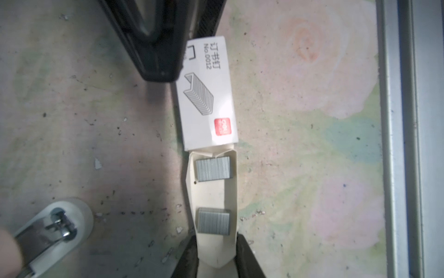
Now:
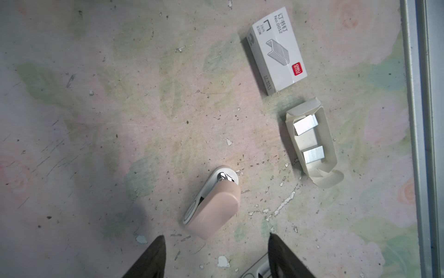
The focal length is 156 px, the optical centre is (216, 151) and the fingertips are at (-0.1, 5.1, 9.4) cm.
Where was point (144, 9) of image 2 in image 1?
out of view
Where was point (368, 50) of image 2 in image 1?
[328, 96]
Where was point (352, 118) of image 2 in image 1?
[295, 187]
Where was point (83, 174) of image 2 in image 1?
out of view
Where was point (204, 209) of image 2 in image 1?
out of view
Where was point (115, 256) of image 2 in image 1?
out of view
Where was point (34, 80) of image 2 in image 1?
out of view
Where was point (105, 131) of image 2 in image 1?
out of view
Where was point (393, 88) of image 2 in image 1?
[362, 161]
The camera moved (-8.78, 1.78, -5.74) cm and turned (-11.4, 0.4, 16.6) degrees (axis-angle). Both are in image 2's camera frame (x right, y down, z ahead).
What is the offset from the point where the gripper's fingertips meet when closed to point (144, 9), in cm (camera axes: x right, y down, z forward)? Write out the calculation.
Same point in image 1: out of view, so can't triangulate
Depth: about 13.7 cm
Right of the camera: about -6.3 cm
Down from the camera: about -11.7 cm
From the fingertips = (right, down, depth) - fingertips = (-6.3, -11.7, 13.7) - (-0.1, 5.1, 9.4) = (-6.2, -16.8, 4.3) cm
Is that point where the fingertips would close? no
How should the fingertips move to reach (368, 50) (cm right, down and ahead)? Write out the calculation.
Same point in image 1: (328, 96)
Lens distortion: small
Corrected for the turn = (328, 96) rotated by (11.4, -0.4, -16.6) degrees = (312, 24)
Disparity in x = 312 - 368 = -56 px
Pixels from centre = 312 - 216 = 96 px
Depth = (focal length * move right - pixels from centre * move ahead) / disparity = (156 * (-8.78) - 96 * (-5.74)) / (-56) = (-1369.68 - (-551.04)) / (-56) = -818.64 / (-56) = 14.6 cm
Right of the camera: about 14.2 cm
Down from the camera: about -8.8 cm
From the fingertips = (right, down, depth) - fingertips = (14.2, -8.8, 14.6) - (-0.1, 5.1, 9.4) = (14.3, -13.9, 5.2) cm
Is that point where the fingertips would close? no
